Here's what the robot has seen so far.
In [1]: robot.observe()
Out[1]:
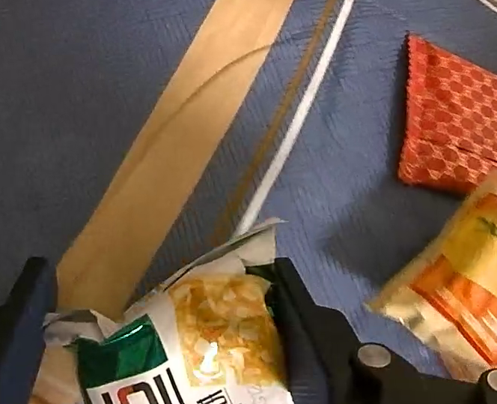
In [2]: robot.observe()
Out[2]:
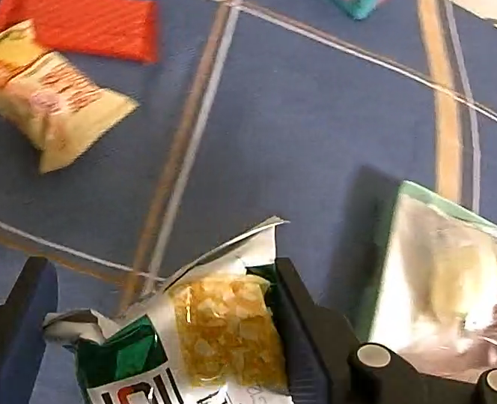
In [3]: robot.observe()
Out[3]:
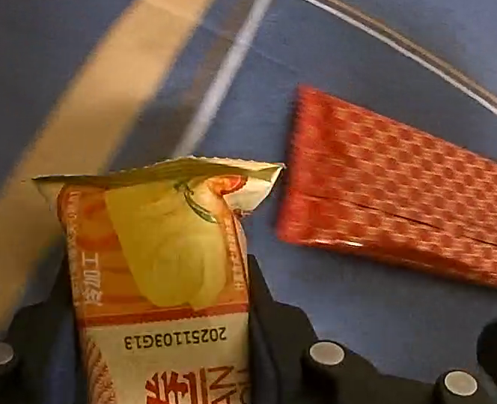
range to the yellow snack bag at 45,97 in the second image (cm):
22.6
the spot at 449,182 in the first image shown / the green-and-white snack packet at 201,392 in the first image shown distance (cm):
11.9
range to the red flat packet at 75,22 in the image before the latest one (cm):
28.6
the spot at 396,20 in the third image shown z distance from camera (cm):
21.0
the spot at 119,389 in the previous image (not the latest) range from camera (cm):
9.2
